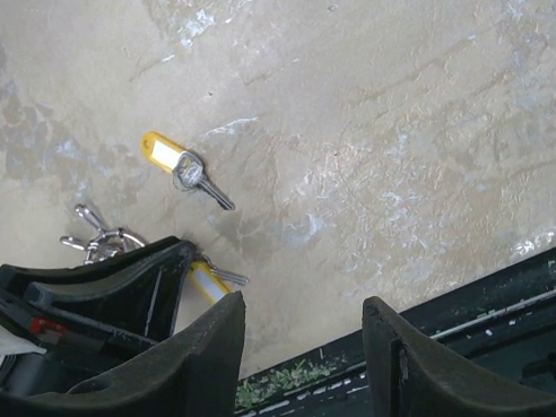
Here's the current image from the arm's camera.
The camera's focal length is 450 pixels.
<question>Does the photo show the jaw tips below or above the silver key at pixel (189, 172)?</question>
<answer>The jaw tips appear below the silver key at pixel (189, 172) in the photo.</answer>
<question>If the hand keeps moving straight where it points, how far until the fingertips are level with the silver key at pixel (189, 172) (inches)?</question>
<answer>It's 6.7 inches.</answer>
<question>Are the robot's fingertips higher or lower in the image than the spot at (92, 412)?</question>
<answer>In the image, the robot's fingertips appear higher than the spot at (92, 412).</answer>
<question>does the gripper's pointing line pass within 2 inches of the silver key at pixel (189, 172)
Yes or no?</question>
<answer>No.</answer>
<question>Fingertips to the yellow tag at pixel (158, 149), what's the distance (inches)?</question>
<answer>approx 9.0 inches</answer>
